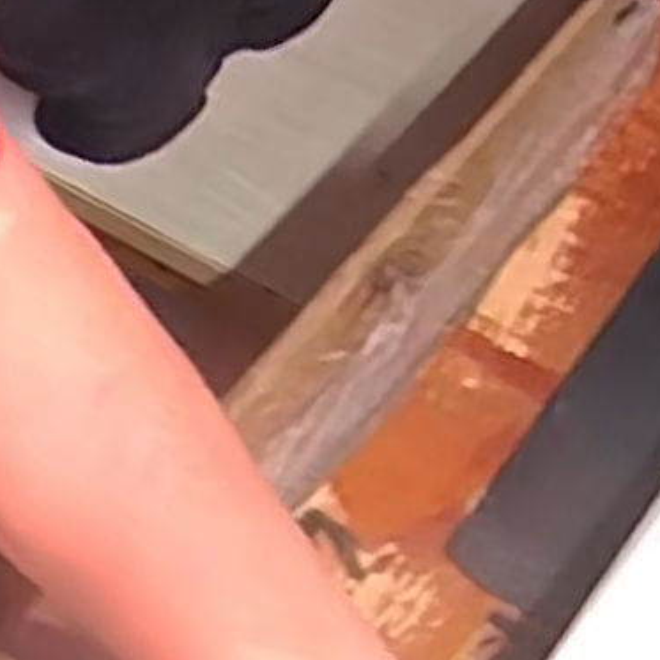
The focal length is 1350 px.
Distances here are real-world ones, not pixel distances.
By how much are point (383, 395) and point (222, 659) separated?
0.188 m

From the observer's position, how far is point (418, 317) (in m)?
0.492

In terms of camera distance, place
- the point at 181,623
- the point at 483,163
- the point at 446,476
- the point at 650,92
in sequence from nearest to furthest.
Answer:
the point at 181,623 → the point at 446,476 → the point at 483,163 → the point at 650,92

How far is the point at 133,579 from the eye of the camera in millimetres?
320

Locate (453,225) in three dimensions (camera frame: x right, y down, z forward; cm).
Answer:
(4.6, -3.9, 51.1)

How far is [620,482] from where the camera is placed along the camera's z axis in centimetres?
46.4

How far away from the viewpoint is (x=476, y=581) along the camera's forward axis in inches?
17.74

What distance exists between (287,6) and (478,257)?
0.396 metres

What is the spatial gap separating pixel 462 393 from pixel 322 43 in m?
0.431

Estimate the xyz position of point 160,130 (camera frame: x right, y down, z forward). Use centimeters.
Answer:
(-10.0, -11.7, 78.8)

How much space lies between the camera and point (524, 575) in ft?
1.479

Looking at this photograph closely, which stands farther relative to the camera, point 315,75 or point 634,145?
point 315,75

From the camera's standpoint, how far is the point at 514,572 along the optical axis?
45.1cm

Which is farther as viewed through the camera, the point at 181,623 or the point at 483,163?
the point at 483,163

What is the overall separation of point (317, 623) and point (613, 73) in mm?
337

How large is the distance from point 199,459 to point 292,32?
0.595 meters

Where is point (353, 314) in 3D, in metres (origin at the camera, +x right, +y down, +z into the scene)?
(0.008, -0.006, 0.485)

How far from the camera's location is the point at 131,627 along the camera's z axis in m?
0.322

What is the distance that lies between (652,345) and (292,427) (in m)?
0.139

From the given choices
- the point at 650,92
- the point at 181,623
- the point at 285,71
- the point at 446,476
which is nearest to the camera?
the point at 181,623

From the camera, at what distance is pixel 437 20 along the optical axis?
0.887m

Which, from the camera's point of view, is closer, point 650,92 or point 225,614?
point 225,614

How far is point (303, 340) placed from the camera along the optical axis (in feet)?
1.562
